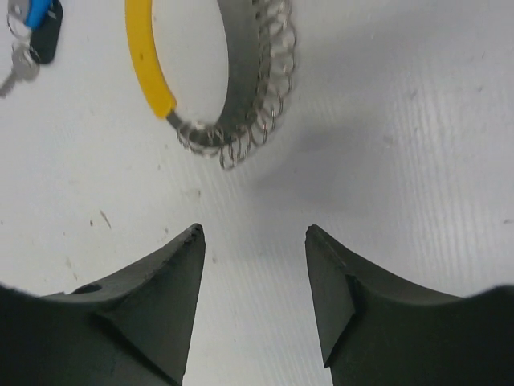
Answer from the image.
**Question:** The yellow segment stays where it is. Does the black-tagged key at pixel x=45, y=36 need to move up or down in the image to get there?
**Answer:** Down.

**Question:** In this wrist-camera shot, is the small silver key at pixel x=26, y=68 to the right or the left of the yellow segment?
**Answer:** Left.

**Question:** Would a person carrying the black-tagged key at pixel x=45, y=36 over to the yellow segment have to move it toward the right or the left side of the photo?
**Answer:** Right.

**Question:** Say the robot moves its gripper 20 cm forward in the direction it's pointing. Would the fingertips end up short of where they'd be level with the black-tagged key at pixel x=45, y=36?
**Answer:** No.

